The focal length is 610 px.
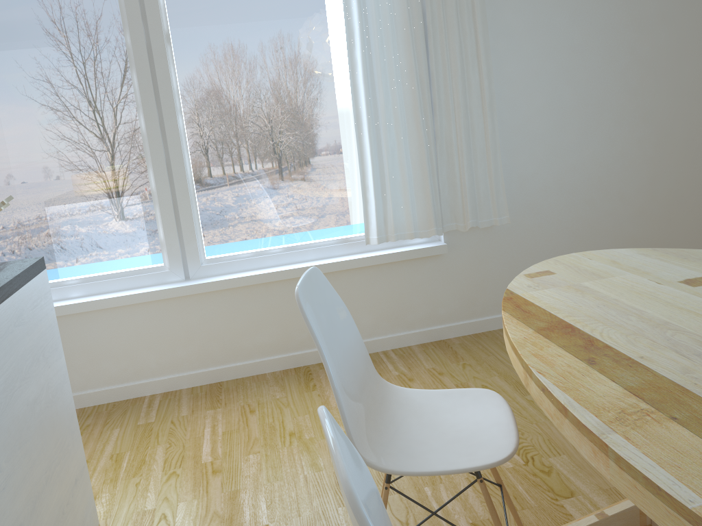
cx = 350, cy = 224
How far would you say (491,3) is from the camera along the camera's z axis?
10.3 ft

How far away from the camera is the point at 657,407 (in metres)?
1.04

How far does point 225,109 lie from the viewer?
3.04 metres

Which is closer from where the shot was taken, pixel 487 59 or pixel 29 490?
pixel 29 490

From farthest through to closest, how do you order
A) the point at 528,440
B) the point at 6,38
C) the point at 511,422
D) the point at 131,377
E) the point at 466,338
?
1. the point at 466,338
2. the point at 131,377
3. the point at 6,38
4. the point at 528,440
5. the point at 511,422

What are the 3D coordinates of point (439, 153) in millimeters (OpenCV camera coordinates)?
(453, -365, 3118)

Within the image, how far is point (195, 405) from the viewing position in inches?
115

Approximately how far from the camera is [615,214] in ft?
11.4

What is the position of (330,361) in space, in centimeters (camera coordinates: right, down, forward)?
(-5, 34, 149)

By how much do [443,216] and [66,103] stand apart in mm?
1929

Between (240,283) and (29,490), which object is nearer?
(29,490)

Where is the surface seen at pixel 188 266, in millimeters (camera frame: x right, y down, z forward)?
(-826, 214, 3091)

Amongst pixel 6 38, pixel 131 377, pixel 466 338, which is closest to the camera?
pixel 6 38

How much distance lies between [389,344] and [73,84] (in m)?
2.06

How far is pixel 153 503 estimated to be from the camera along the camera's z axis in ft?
7.10

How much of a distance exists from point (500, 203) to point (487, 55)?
770mm

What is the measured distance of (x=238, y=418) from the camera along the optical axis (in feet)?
8.95

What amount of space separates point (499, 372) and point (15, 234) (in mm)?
2418

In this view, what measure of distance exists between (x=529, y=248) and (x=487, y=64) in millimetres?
1047

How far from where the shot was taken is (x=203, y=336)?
3.10 metres

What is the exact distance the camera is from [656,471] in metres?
0.87

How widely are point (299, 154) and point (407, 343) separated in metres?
1.18

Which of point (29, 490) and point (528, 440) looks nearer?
point (29, 490)
